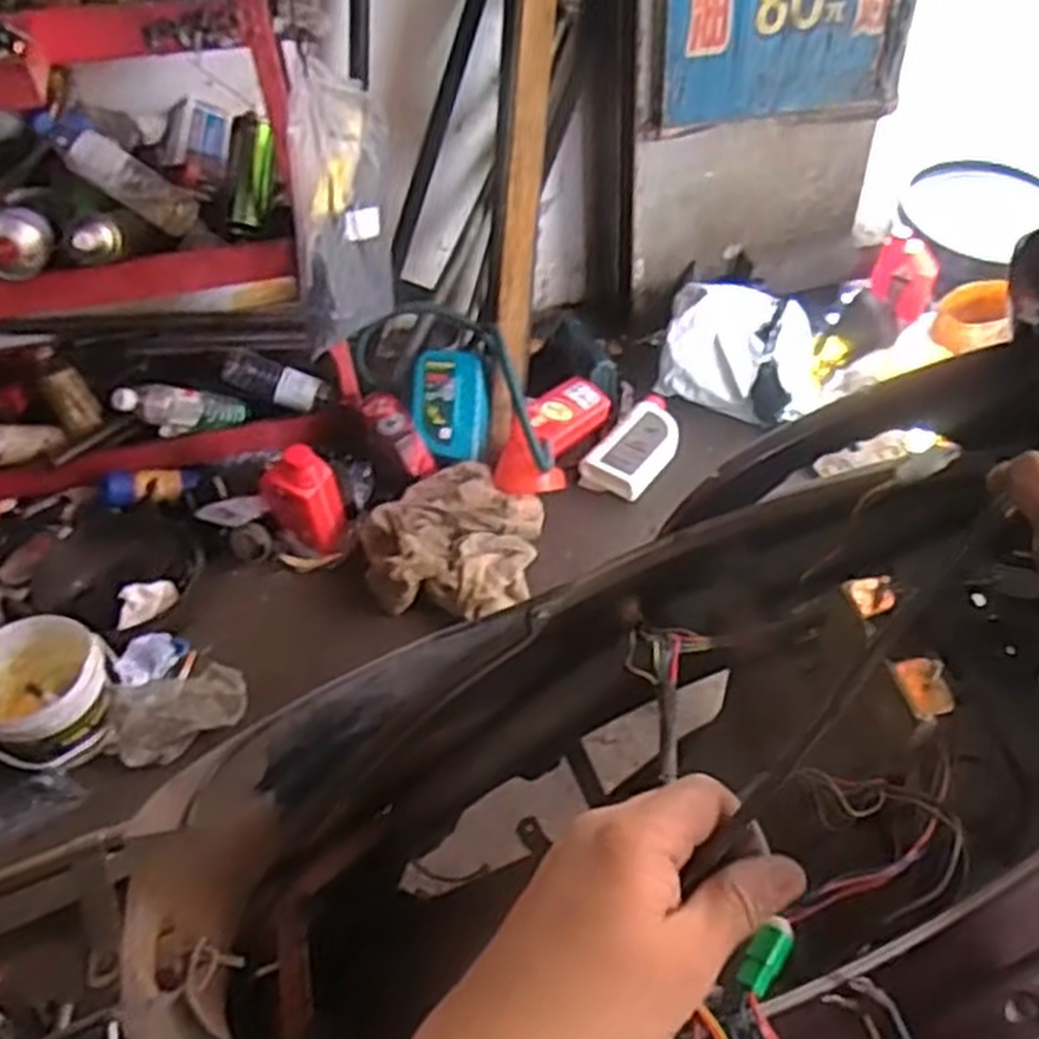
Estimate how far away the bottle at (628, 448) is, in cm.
169.8
